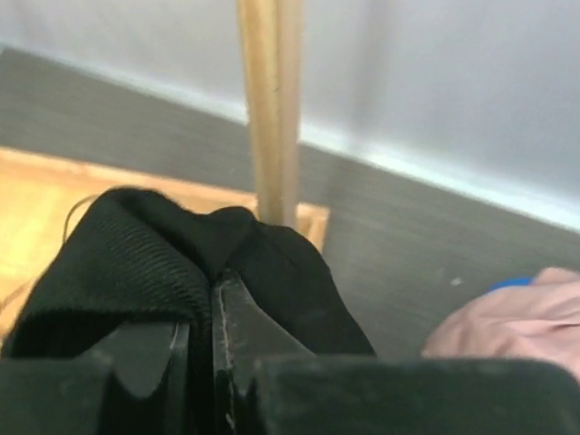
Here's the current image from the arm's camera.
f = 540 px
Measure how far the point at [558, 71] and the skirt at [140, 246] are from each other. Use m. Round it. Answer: 0.48 metres.
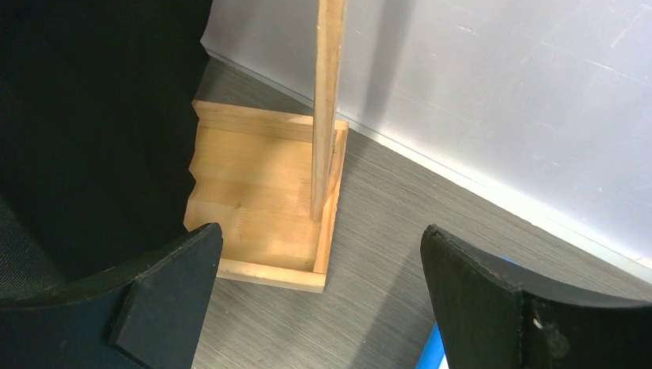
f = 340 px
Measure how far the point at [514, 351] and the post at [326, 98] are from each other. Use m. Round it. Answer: 0.22 metres.
